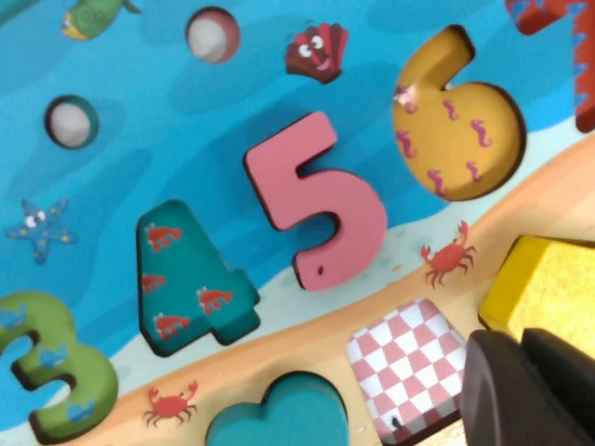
Question: Let me know the depth of the board seen at (168, 139). No need to be exact.
Answer: Approximately 13 centimetres

Question: distance from the yellow pentagon seen at (548, 283) to the board seen at (168, 139)? No need to be exact.
Answer: Approximately 9 centimetres

Question: Range to the yellow pentagon seen at (548, 283)? No need to be exact.
Answer: Approximately 13 centimetres

